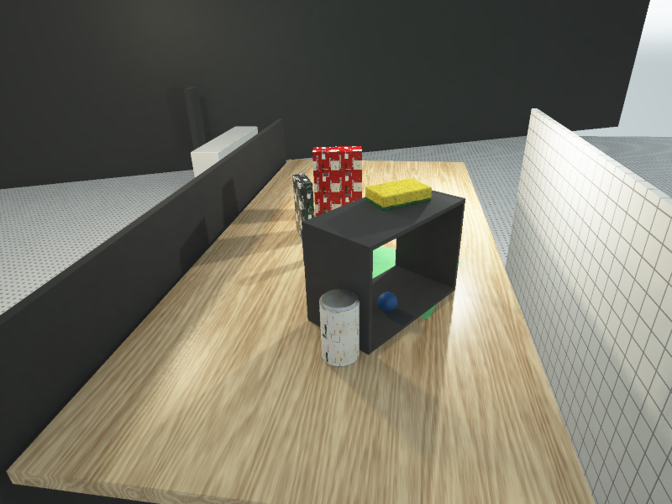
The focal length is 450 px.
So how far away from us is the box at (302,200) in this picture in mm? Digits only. 1172
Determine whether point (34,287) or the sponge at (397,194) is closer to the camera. sponge at (397,194)
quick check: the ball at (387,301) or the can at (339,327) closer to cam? can
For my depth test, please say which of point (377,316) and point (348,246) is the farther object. point (377,316)
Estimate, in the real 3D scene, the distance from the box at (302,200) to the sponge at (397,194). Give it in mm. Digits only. 390
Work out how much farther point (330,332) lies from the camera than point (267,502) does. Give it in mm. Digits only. 185
